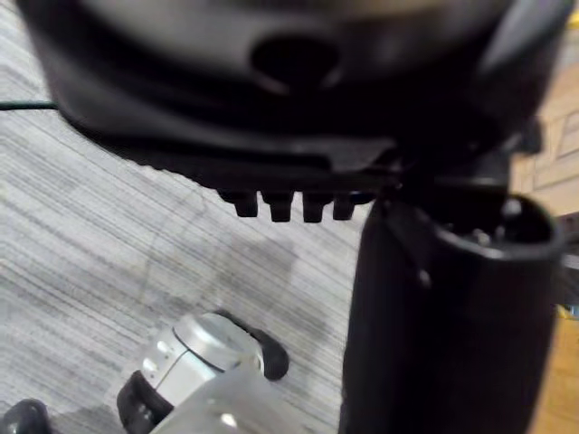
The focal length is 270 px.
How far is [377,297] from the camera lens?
0.061m

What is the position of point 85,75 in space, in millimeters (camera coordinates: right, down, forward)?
(-35, -25, 44)

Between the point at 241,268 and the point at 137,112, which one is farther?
the point at 241,268

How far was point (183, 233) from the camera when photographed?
519 mm

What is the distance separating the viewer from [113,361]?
1.579 feet

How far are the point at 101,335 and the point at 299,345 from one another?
36.3 centimetres

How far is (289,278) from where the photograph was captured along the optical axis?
0.565m

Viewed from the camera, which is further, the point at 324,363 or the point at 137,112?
the point at 324,363

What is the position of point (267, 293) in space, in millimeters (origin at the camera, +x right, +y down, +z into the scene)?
(-70, 127, 548)

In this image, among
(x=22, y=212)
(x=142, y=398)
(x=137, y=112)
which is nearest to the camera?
(x=137, y=112)

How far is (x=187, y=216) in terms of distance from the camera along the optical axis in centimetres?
52.4

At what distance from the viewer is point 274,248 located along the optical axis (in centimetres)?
56.3

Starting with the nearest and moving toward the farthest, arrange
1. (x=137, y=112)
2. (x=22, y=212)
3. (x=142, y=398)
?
1. (x=137, y=112)
2. (x=142, y=398)
3. (x=22, y=212)

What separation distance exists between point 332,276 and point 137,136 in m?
0.565

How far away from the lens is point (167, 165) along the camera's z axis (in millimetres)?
64

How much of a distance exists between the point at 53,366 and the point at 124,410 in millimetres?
360

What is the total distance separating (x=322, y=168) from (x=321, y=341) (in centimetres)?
57.4

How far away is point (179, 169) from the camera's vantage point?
66mm

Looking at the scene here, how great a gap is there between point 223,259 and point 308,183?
1.610 feet

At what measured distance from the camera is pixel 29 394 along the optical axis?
44.1 centimetres

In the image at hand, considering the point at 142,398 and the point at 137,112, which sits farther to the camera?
the point at 142,398

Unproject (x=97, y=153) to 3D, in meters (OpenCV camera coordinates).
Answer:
(-0.376, -0.143, 0.498)

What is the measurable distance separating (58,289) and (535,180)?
3.458ft
